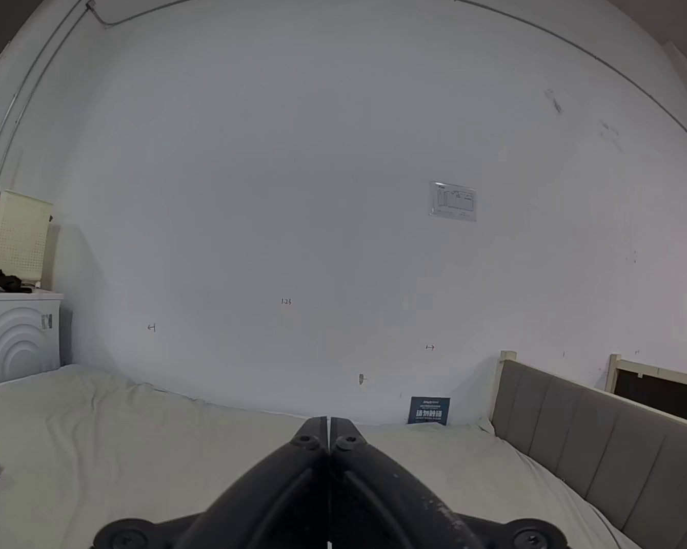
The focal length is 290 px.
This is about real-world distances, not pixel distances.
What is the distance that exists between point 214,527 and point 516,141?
1.693 meters

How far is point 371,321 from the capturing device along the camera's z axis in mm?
1158

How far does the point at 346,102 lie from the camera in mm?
1248

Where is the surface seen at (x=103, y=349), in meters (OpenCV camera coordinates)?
(-1.232, 0.365, 1.127)

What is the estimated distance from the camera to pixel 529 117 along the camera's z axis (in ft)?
4.147

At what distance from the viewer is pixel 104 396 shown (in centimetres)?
78.1

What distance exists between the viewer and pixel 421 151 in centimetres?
123.0

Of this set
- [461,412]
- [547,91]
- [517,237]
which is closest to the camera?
[461,412]

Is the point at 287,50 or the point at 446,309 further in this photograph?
the point at 287,50

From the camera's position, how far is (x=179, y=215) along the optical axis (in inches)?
47.10

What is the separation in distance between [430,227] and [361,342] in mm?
566

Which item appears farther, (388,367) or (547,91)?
(547,91)

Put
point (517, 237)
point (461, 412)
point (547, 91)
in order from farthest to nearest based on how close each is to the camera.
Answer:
1. point (547, 91)
2. point (517, 237)
3. point (461, 412)

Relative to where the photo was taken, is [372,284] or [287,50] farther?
[287,50]

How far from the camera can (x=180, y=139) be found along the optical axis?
1.232m

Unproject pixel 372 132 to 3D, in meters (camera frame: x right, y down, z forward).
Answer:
(0.135, -0.652, 1.235)

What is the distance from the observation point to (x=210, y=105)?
49.14 inches

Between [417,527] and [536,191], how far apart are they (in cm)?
158.4

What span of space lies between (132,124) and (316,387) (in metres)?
1.747

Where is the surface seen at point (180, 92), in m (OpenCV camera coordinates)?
(-0.890, -1.033, 1.260)

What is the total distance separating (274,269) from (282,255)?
0.066m

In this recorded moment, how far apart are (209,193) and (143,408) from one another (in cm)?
94.6

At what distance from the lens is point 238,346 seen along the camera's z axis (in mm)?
1138
